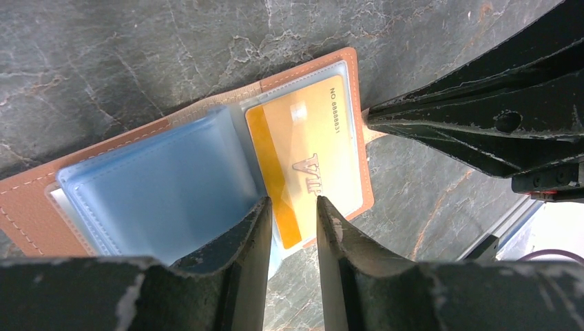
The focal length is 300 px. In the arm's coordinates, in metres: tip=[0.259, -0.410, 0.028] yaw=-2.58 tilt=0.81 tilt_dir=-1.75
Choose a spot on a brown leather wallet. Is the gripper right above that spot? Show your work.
Brown leather wallet: pixel (37, 227)
Going straight down, the gripper lands at: (280, 195)
Gap right in the picture ≈ -0.097 m
Gap up in the picture ≈ 0.013 m (as if seen from straight overhead; perspective puts the point's pixel below the landing spot)
Picture right, in the arm's axes = (cos(yaw), sin(yaw)) = (cos(-2.58), sin(-2.58)) = (-0.846, -0.533)
Picture up, in the arm's axes = (-sin(yaw), cos(yaw)) = (0.533, -0.846)
Move = gap right × picture right + gap up × picture up = -0.097 × (-0.846, -0.533) + 0.013 × (0.533, -0.846) = (0.089, 0.041) m
Goal = tip + move = (0.259, -0.410) + (0.089, 0.041) = (0.348, -0.369) m
Length of the move = √(0.089² + 0.041²) = 0.098 m
Lined up (within 0.02 m)? 0.098 ≥ 0.02, so no
